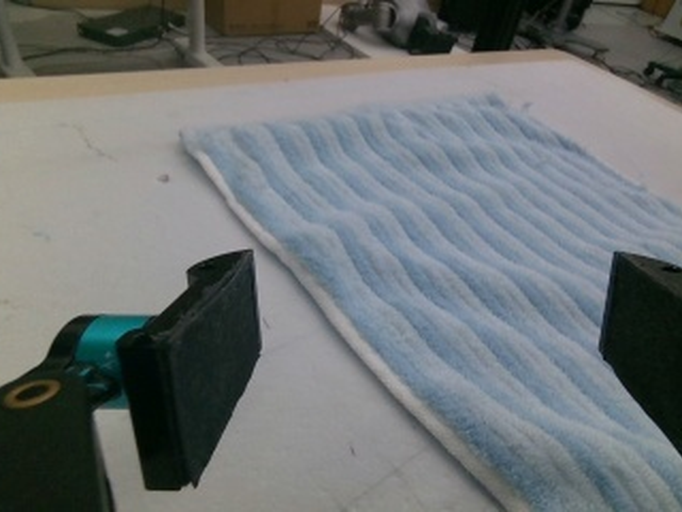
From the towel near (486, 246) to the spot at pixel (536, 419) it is 97 millimeters.
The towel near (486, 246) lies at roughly 232 millimeters from the camera.
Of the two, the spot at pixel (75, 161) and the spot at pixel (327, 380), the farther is the spot at pixel (75, 161).
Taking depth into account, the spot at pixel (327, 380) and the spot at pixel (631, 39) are 4411 millimeters apart.
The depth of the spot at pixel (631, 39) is 3460 millimeters.
